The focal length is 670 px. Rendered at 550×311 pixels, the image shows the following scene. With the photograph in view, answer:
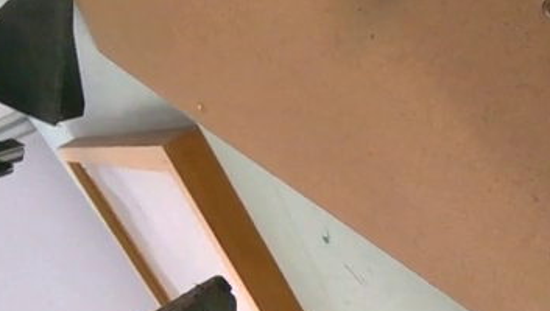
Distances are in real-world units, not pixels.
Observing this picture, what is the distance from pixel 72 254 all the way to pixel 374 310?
857 mm

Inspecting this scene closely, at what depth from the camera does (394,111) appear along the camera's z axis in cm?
17.4

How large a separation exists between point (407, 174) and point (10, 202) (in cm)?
97.6

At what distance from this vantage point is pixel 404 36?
15.4 centimetres

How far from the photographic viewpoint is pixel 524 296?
163mm

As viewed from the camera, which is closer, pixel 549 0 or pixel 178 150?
pixel 549 0

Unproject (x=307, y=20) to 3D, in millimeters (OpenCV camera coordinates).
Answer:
(10, -37, 189)

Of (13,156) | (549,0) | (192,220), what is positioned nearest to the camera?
(549,0)

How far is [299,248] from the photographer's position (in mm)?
308

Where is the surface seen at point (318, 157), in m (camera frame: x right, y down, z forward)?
(0.015, 0.001, 0.230)

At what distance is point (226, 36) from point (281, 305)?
165mm

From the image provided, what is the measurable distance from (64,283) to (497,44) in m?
0.997

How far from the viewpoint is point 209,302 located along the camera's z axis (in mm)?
130

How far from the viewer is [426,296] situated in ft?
0.717

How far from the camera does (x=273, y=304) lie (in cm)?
35.6

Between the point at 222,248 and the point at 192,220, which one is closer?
the point at 222,248

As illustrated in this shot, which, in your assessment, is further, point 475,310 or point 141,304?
point 141,304

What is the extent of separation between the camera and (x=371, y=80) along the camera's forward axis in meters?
0.176

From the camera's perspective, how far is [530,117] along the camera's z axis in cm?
12.9

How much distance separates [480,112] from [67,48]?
0.287m

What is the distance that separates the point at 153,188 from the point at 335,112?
0.331 meters

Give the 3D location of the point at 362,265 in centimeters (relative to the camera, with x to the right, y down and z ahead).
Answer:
(3.3, 4.2, 25.3)

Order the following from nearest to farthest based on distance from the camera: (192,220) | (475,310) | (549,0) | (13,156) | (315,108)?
(549,0)
(475,310)
(315,108)
(13,156)
(192,220)
